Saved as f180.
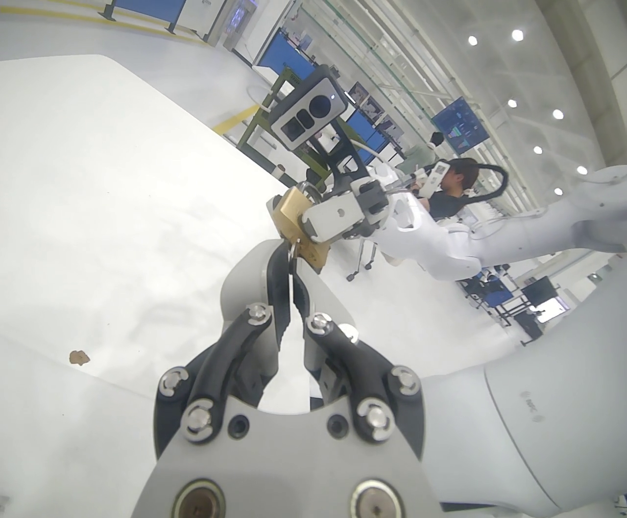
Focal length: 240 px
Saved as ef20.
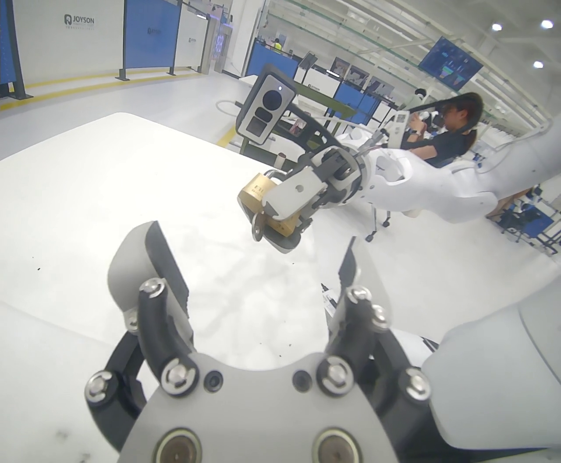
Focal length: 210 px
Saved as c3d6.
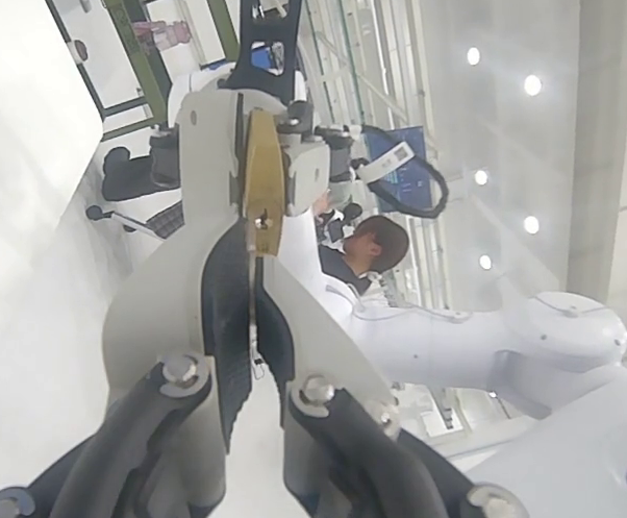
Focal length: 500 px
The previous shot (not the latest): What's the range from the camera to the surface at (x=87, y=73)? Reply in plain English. Roughly 214 centimeters.
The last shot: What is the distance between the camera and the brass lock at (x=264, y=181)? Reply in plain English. That's 15 centimeters.
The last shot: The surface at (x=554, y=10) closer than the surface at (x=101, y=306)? No.
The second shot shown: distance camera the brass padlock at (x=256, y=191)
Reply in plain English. It's 14 centimeters away.
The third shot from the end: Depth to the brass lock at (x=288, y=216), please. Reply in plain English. Around 13 centimeters.
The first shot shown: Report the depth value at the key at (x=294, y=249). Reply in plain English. Roughly 14 centimeters.
